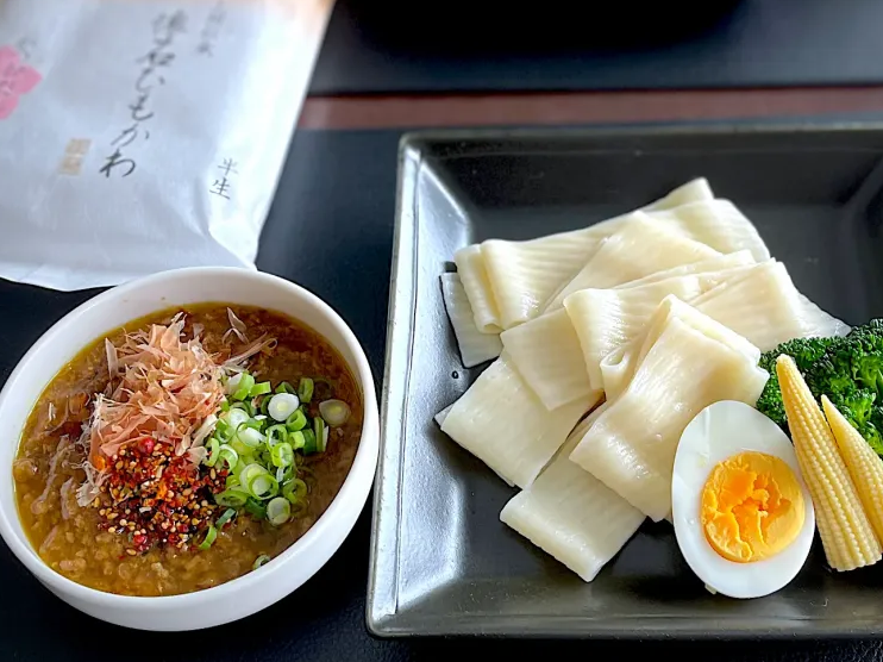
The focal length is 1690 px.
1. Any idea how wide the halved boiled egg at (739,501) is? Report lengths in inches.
1.6 inches
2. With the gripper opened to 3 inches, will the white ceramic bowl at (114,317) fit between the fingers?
no
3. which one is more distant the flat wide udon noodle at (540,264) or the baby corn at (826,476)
the flat wide udon noodle
